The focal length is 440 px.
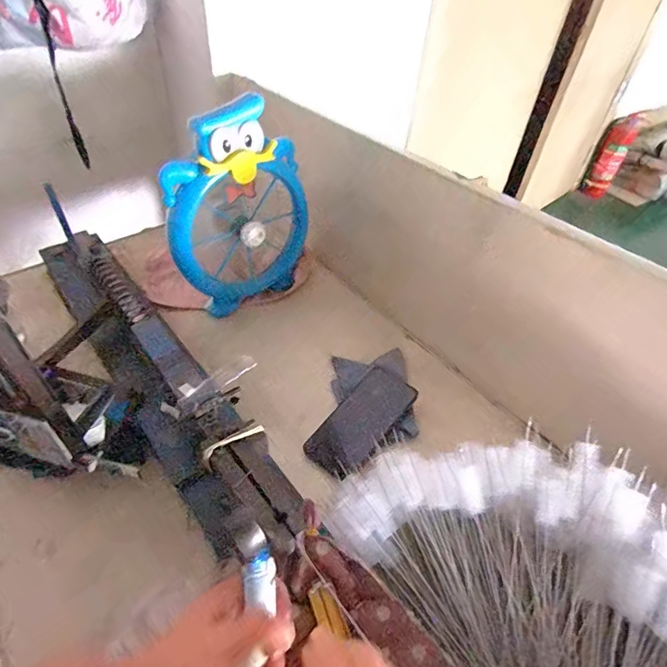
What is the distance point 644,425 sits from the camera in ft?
1.542

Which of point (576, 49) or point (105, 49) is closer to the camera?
point (105, 49)

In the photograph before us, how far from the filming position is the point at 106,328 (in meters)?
0.613

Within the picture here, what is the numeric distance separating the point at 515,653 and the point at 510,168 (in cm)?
229.2

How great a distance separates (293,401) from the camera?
2.061 ft

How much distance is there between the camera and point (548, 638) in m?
0.381

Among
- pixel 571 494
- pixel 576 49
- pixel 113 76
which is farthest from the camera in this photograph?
pixel 576 49

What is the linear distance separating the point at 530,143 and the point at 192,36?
1713mm

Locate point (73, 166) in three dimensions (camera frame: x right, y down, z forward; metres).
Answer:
(-0.706, -0.454, 1.195)

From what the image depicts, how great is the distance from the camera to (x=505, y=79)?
1.873 metres

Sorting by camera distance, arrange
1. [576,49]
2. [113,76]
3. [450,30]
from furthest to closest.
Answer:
[576,49]
[450,30]
[113,76]

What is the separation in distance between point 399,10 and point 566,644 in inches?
58.41

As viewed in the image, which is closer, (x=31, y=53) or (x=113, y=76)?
(x=31, y=53)

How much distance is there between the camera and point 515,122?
2.055 meters

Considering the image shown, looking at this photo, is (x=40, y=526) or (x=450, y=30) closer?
(x=40, y=526)

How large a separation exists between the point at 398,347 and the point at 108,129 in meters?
0.984

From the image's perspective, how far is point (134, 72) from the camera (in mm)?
1014

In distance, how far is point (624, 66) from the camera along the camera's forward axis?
87.56 inches

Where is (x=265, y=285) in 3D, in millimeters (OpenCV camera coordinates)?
(-118, -83, 764)

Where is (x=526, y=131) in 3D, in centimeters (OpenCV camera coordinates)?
(92.0, -96.7, 210.5)

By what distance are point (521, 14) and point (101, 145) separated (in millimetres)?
1574

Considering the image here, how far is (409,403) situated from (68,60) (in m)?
0.939

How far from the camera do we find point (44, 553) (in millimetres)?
467
